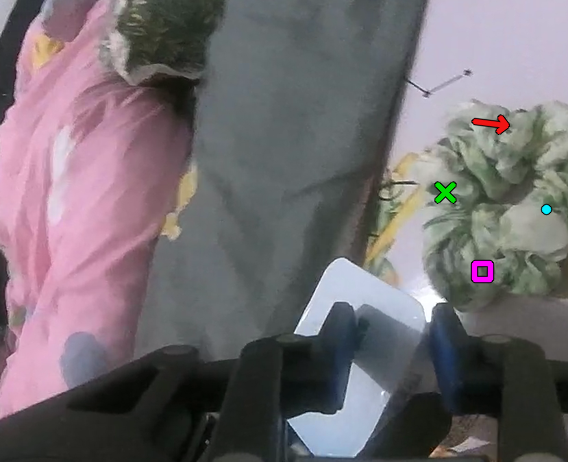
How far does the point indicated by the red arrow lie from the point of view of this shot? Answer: Roughly 19.3 cm.
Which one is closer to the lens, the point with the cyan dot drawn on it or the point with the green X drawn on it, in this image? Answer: The point with the cyan dot drawn on it.
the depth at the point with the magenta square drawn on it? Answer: Roughly 19.4 cm.
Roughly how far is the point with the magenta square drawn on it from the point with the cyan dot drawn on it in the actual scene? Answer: Roughly 3.7 cm.
